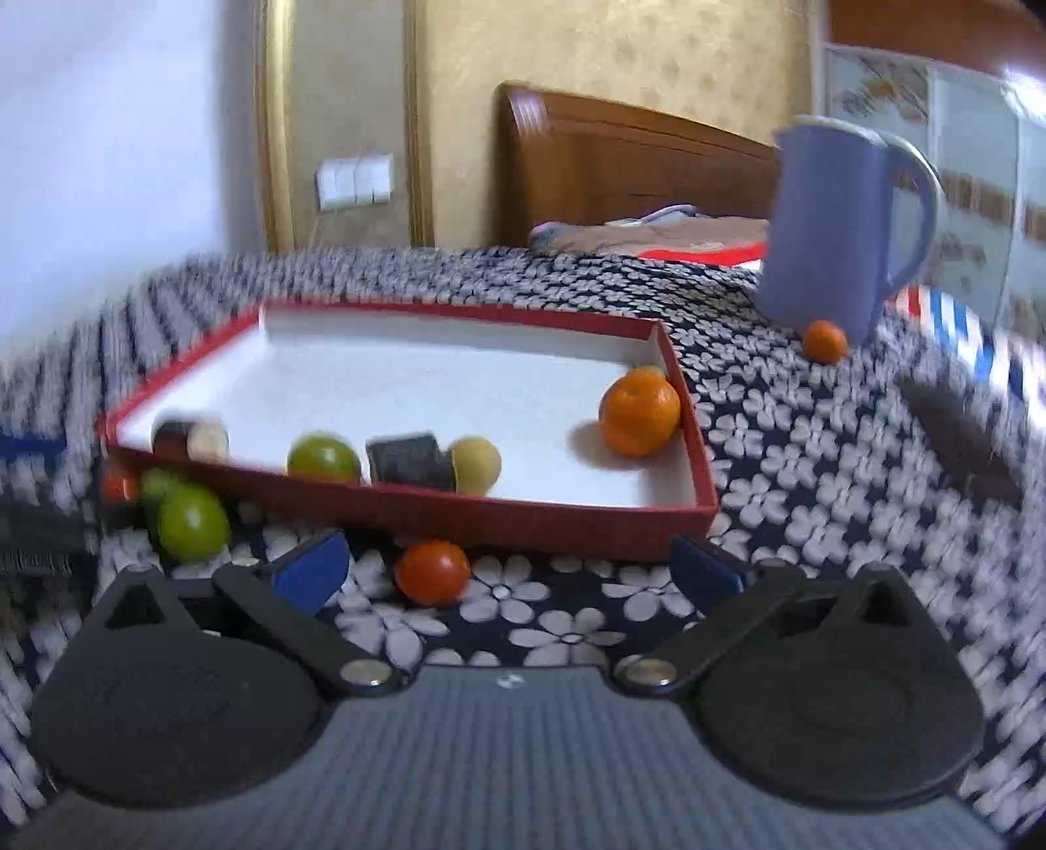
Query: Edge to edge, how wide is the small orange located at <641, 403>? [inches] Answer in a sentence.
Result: The small orange located at <641, 403> has a width of 1.8 inches.
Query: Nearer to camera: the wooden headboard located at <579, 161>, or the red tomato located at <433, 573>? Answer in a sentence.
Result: Of the two, the wooden headboard located at <579, 161> and the red tomato located at <433, 573>, the one nearest the camera is the red tomato.
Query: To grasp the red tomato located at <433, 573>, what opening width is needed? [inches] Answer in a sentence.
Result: For the red tomato located at <433, 573>, the width is 1.0 inches.
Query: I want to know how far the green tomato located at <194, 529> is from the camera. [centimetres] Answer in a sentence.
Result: The estimated depth of the green tomato located at <194, 529> from the camera is 17.1 centimetres.
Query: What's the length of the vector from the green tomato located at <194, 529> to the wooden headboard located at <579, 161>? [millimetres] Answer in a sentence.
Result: Between the green tomato located at <194, 529> and the wooden headboard located at <579, 161>, the distance is 1367 millimetres.
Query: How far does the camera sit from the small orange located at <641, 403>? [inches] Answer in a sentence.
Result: Measured from the camera, the small orange located at <641, 403> is 9.4 inches away.
